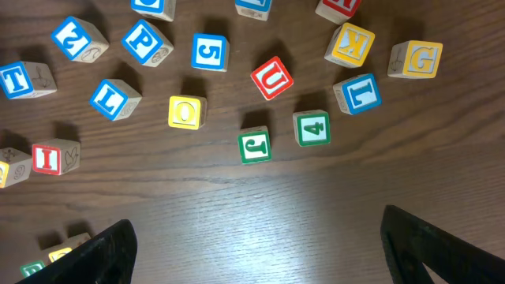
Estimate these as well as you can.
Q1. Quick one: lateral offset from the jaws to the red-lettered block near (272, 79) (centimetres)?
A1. The off-center distance of the red-lettered block near (272, 79) from the gripper centerline is 2 cm to the right.

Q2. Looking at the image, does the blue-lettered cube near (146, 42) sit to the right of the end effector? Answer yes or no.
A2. no

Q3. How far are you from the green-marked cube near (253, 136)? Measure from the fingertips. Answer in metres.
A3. The green-marked cube near (253, 136) lies roughly 0.16 m from the fingertips.

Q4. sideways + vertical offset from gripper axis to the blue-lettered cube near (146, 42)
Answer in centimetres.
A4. Aligning the claw with the blue-lettered cube near (146, 42) in the tool frame takes 10 cm to the left and 6 cm up.

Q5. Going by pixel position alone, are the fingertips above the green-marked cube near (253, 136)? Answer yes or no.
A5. No.

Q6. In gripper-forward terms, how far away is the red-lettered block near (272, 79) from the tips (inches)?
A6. The gripper's remaining advance to be level with the red-lettered block near (272, 79) is 7 in.

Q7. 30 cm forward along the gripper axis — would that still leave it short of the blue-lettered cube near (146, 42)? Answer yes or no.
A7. no

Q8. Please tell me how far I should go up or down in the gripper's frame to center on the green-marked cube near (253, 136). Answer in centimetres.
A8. The up/down move of the end effector in its own frame that lines it up with the green-marked cube near (253, 136) is 3 cm down.

